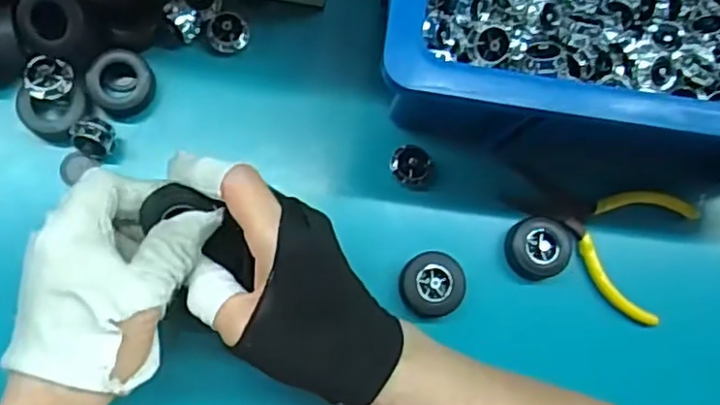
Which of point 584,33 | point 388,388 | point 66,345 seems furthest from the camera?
point 584,33

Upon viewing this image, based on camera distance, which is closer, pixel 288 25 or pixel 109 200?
pixel 109 200

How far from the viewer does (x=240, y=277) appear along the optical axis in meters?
0.320

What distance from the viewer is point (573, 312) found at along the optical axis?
0.405 m

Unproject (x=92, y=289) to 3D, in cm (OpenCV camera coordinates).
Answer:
(-11.7, 3.8, 28.1)

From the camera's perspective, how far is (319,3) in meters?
0.409

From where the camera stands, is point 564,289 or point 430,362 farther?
point 564,289

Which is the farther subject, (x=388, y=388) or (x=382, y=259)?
(x=382, y=259)

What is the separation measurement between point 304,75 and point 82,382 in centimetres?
22.2

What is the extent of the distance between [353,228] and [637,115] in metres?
0.170

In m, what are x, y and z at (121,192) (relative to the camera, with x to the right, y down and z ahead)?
(-0.117, -0.005, 0.314)

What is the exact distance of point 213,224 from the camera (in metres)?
0.316

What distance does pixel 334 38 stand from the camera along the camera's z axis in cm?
41.3

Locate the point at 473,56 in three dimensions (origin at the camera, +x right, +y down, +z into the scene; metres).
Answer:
(0.063, -0.081, 0.358)

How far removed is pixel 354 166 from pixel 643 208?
193 millimetres

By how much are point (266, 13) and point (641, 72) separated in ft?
0.766

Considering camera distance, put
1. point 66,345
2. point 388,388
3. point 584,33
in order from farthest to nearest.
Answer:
point 584,33
point 388,388
point 66,345

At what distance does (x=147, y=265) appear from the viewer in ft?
0.999

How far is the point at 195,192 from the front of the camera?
1.042ft

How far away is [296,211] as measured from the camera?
30.3cm

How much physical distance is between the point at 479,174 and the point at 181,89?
191 millimetres

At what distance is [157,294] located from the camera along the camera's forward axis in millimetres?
301

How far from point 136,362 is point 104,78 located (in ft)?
0.557
